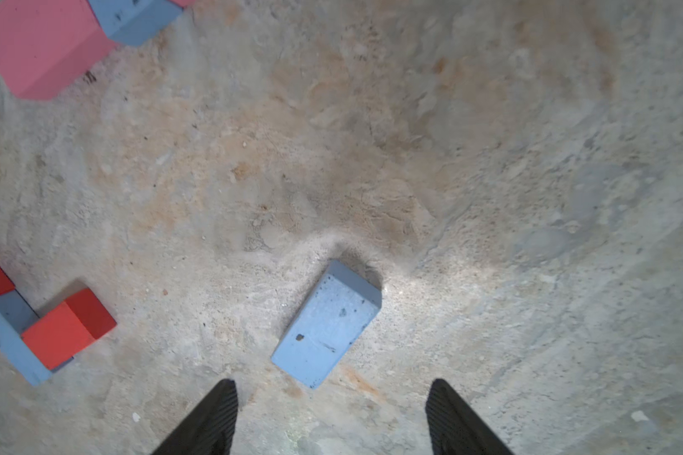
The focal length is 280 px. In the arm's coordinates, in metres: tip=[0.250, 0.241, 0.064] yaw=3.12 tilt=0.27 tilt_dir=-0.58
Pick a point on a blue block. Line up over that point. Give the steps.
Blue block: pixel (340, 308)
Going straight down, the gripper lands at: (350, 320)
Gap right in the image: about -0.005 m
Gap up in the image: about 0.006 m
Image right, in the arm's axes = (cos(yaw), sin(yaw)) = (cos(3.12), sin(3.12)) = (-1.000, 0.022)
Image up, in the arm's axes = (-sin(yaw), cos(yaw)) = (-0.022, -1.000)
Move = gap right * image right + gap up * image up = -0.005 * (-1.000, 0.022) + 0.006 * (-0.022, -1.000) = (0.005, -0.006) m
Target = tip + move = (0.250, 0.241) + (0.005, -0.006) = (0.255, 0.235) m
Length of the move = sqrt(0.005^2 + (-0.006)^2) = 0.008 m
Lined up to begin with (within 0.02 m)? 0.008 < 0.02, so yes
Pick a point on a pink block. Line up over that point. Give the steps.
Pink block: pixel (42, 36)
Going straight down, the gripper lands at: (350, 320)
Gap right in the image: about -0.132 m
Gap up in the image: about 0.112 m
Image right, in the arm's axes = (cos(yaw), sin(yaw)) = (cos(3.12), sin(3.12)) = (-1.000, 0.022)
Image up, in the arm's axes = (-sin(yaw), cos(yaw)) = (-0.022, -1.000)
Move = gap right * image right + gap up * image up = -0.132 * (-1.000, 0.022) + 0.112 * (-0.022, -1.000) = (0.130, -0.115) m
Target = tip + move = (0.250, 0.241) + (0.130, -0.115) = (0.380, 0.126) m
Length of the move = sqrt(0.130^2 + (-0.115)^2) = 0.174 m
Lined up to begin with (within 0.02 m)? 0.174 >= 0.02, so no
